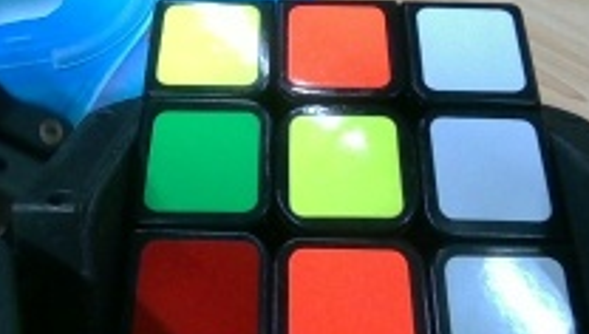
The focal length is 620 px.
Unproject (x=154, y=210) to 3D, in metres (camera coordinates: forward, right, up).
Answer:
(0.071, -0.016, -0.005)

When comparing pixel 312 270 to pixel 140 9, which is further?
pixel 140 9

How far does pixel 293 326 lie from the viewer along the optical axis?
66mm

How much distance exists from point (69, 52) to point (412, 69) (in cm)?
16.7

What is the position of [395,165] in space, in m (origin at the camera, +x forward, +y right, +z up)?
(0.074, 0.012, 0.000)

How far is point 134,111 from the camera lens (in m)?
0.08

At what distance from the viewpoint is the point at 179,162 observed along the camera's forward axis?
73 mm

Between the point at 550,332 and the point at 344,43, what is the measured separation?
0.140ft

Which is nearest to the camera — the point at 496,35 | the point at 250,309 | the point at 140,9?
the point at 250,309

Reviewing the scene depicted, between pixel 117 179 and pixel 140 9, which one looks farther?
pixel 140 9

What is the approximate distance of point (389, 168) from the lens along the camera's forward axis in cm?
7.4

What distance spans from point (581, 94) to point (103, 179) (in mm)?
243

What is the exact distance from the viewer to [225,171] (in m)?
0.07

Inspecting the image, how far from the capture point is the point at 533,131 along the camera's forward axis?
7.9cm

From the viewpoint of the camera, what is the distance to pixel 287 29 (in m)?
0.08

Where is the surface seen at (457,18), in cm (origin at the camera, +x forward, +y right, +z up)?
(8.9, 2.4, 2.2)

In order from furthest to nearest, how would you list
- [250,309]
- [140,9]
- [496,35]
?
[140,9] > [496,35] > [250,309]

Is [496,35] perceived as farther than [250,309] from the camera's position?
Yes

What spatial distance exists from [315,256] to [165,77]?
30mm

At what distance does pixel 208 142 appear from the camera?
7.4 centimetres

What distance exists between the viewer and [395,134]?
77 millimetres
